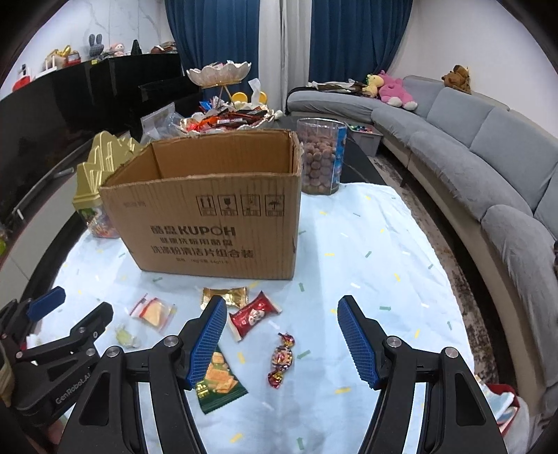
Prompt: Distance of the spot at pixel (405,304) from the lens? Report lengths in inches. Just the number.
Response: 9.7

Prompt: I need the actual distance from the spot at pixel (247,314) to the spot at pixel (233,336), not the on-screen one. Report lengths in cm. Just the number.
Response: 3.3

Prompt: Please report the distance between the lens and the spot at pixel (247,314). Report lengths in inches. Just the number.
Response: 8.9

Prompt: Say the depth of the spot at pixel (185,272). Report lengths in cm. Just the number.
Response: 27.5

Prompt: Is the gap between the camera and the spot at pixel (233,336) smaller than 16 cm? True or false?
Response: false

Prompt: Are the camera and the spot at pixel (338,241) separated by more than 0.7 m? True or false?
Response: false

